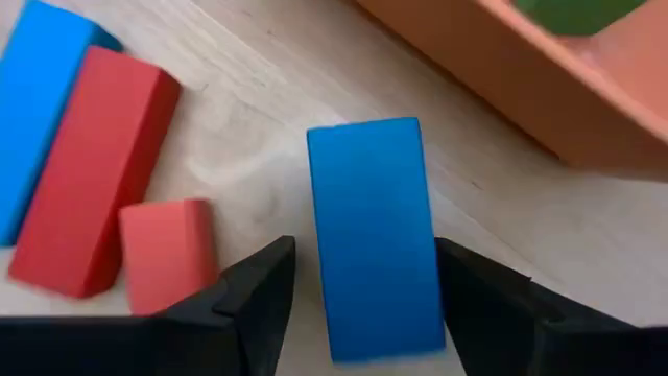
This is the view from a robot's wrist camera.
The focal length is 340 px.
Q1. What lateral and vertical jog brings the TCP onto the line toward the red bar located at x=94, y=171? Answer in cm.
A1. Shift 8.7 cm to the left and 2.3 cm up.

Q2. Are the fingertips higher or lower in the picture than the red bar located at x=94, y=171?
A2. In the picture, the fingertips appear lower than the red bar located at x=94, y=171.

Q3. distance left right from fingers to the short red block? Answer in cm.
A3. It comes to 6.4 cm to the left.

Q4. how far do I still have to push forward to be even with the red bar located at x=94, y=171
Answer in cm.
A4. 0.6 cm in the pointing direction.

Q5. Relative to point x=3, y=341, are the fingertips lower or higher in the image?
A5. In the image, the fingertips appear higher than point x=3, y=341.

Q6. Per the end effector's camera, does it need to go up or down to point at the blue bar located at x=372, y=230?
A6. Up, in the camera frame.

